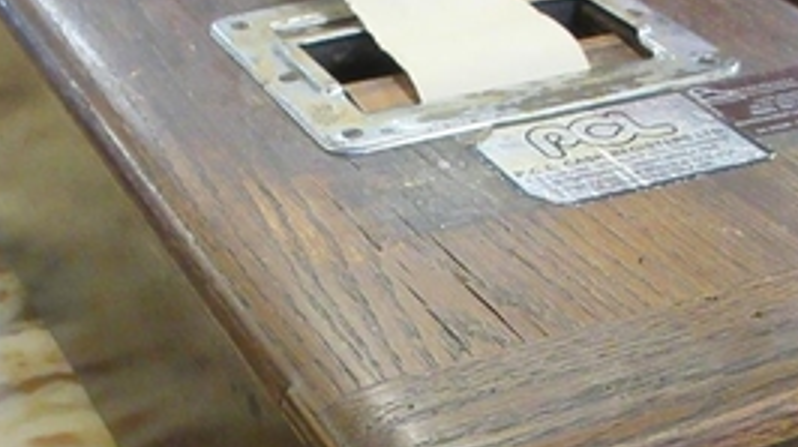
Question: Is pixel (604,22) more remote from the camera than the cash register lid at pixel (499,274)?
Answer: yes

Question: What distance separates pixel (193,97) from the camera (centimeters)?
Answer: roughly 76.4 cm

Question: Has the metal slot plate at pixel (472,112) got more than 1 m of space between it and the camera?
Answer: no

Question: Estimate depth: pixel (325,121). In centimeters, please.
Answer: roughly 75.5 cm

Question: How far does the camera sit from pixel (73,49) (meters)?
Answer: roughly 0.786 m

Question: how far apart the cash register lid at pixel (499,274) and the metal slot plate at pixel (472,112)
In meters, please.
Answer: roughly 0.097 m

